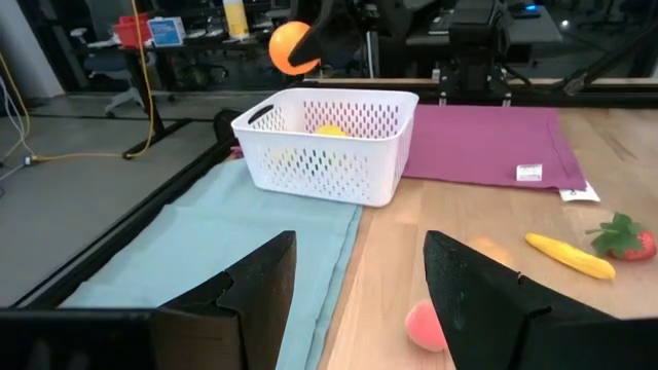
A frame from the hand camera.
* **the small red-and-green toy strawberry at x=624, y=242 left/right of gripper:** right
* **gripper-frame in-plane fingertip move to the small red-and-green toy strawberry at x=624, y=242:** right 22 cm and down 7 cm
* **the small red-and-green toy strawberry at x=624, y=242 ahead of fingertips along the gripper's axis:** 14 cm
